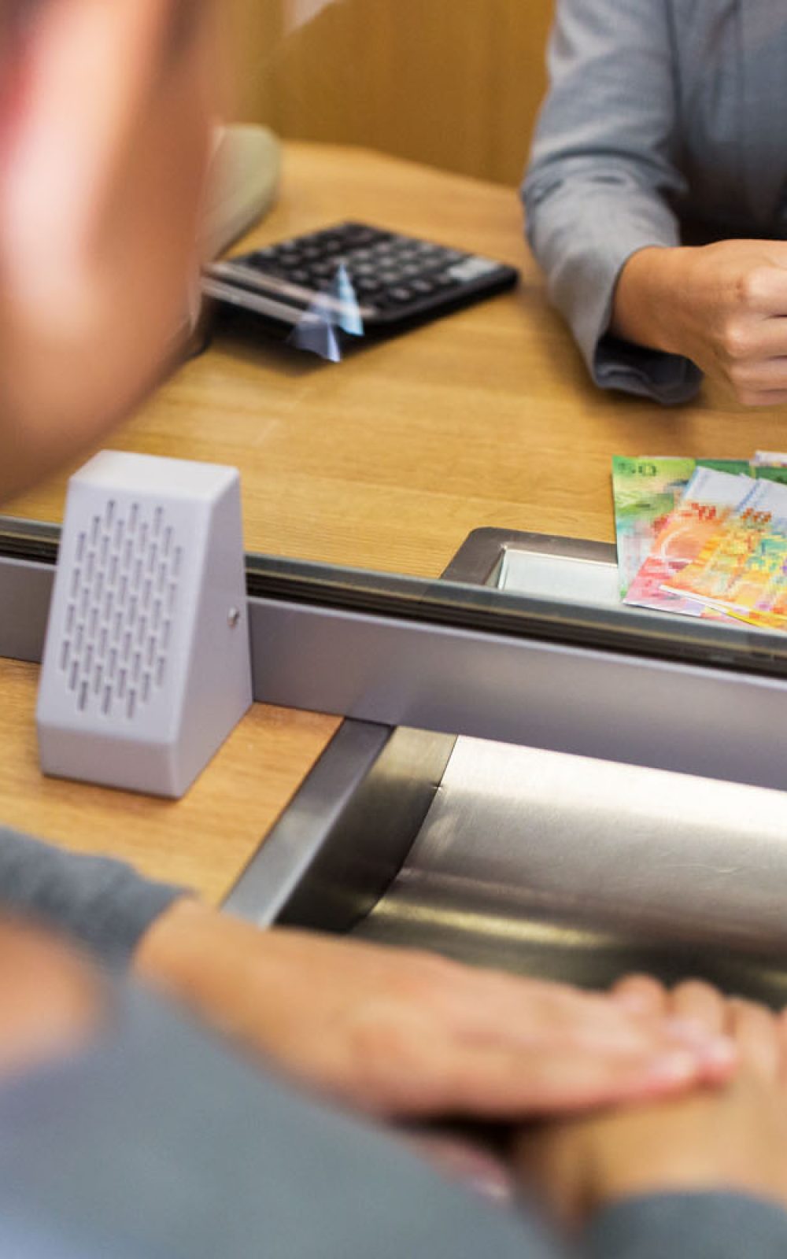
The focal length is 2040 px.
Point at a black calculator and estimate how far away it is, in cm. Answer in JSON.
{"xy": [352, 283], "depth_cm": 111.2}
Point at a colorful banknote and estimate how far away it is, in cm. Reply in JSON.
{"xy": [688, 540], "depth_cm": 95.0}
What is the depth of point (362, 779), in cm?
92.1
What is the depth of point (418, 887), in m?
0.962
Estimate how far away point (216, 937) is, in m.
0.805
